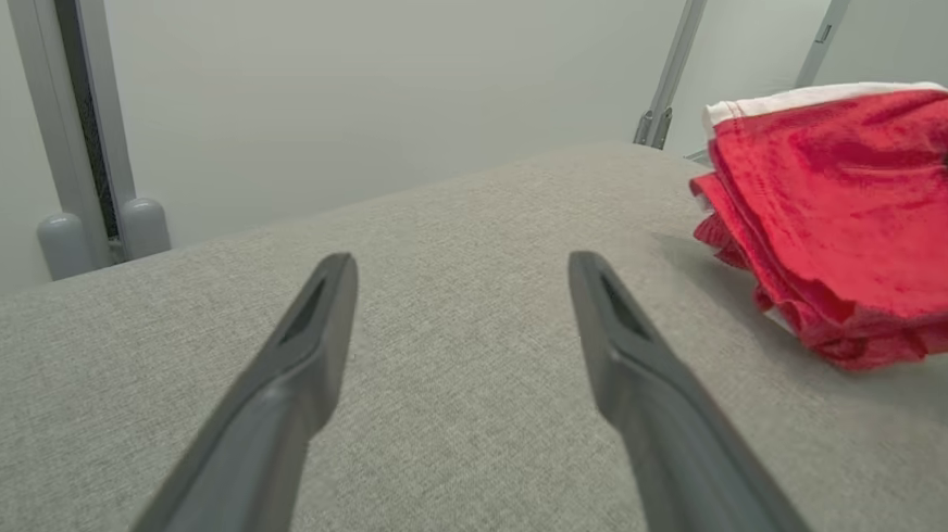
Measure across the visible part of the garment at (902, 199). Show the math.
Actual size ~ 14.8 cm
Edges: (883, 82), (928, 355)
Apparent size = sqrt((928 - 883)**2 + (355 - 82)**2) = 277 px
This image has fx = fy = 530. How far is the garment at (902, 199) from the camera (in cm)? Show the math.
Distance = focal length * actual size / apparent size = 530 * 14.8 / 277 = 28.3 cm
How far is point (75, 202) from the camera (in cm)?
51.3
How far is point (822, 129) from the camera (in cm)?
29.7
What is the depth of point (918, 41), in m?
0.896
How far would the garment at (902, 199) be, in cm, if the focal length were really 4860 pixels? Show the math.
Distance = focal length * actual size / apparent size = 4860 * 14.8 / 277 = 259.7 cm
